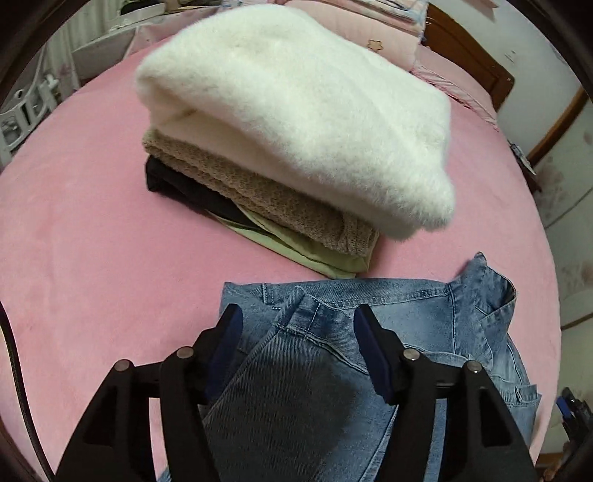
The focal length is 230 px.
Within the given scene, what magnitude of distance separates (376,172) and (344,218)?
2.36 inches

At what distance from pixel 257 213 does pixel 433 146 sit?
0.525ft

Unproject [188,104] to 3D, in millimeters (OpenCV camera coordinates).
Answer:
(-74, -102, 121)

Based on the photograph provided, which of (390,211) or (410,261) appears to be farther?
(410,261)

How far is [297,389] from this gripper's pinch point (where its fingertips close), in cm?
7.6

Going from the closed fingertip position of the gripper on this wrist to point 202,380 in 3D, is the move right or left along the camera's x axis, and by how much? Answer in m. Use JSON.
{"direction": "left", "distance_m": 0.031}

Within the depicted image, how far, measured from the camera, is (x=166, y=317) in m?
0.17

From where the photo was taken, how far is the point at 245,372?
0.496 feet

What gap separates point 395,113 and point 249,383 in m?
0.23

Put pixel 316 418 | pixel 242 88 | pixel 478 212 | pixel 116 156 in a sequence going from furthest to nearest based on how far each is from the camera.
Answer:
pixel 478 212, pixel 116 156, pixel 316 418, pixel 242 88

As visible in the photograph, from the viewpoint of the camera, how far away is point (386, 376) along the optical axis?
0.218ft

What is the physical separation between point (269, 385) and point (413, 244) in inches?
8.91

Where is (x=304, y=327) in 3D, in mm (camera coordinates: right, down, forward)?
(7, 61, 177)

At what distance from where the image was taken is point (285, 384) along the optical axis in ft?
0.50

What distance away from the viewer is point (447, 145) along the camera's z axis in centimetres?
14.2

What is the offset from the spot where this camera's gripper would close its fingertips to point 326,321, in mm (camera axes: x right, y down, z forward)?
(26, 23, 53)

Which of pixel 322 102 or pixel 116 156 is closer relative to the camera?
pixel 322 102

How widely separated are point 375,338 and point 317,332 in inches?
3.89

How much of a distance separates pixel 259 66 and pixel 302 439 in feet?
0.90

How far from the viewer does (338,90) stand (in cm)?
12.5

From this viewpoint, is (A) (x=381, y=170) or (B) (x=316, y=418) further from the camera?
(B) (x=316, y=418)

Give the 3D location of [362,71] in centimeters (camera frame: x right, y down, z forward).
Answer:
(5.9, -15.8, 14.7)

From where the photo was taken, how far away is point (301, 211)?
0.595 feet

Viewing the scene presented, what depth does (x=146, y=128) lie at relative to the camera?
0.26 metres

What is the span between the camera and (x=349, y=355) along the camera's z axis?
17.6 centimetres

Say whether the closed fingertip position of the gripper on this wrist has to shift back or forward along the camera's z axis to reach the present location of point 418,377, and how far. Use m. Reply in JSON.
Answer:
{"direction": "back", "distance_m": 0.072}

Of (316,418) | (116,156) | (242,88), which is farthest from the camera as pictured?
(116,156)
